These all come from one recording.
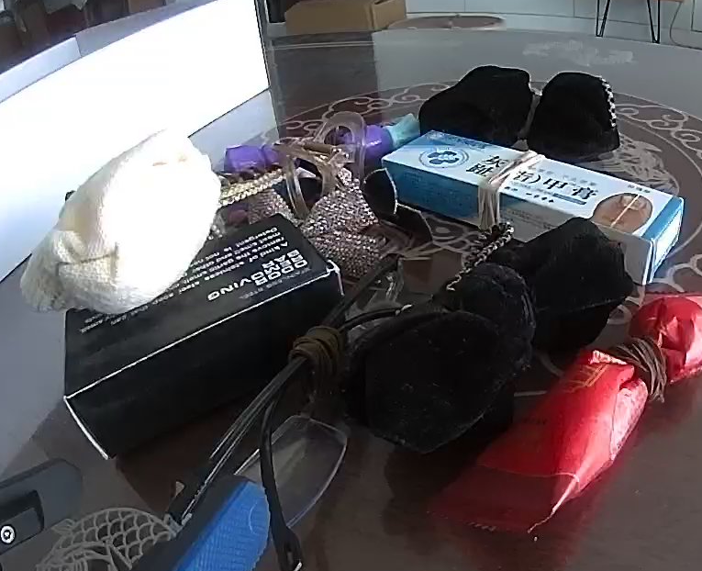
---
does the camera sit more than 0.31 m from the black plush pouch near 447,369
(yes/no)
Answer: no
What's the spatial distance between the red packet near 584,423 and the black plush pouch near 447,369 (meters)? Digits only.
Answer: 0.038
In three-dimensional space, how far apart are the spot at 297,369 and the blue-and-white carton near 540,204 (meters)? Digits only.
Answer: 0.124
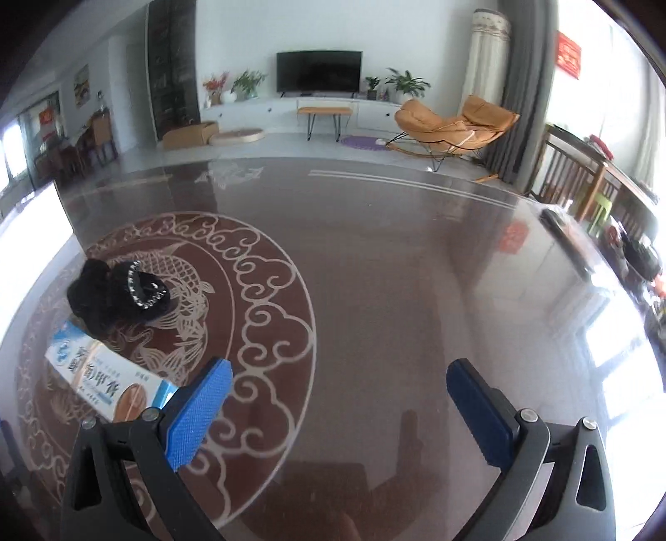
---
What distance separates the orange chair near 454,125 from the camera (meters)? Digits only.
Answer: 1.245
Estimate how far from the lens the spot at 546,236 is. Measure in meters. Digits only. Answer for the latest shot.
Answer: 0.280
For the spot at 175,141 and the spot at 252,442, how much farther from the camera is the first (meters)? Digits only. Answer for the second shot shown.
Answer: 1.966
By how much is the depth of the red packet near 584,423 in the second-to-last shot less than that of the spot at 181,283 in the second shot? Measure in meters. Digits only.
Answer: 0.060
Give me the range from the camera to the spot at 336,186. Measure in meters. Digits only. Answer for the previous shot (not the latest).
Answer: 0.238
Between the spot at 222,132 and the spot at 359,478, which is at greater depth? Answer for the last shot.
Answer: spot at 222,132
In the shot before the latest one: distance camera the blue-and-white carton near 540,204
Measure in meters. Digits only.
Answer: 0.223
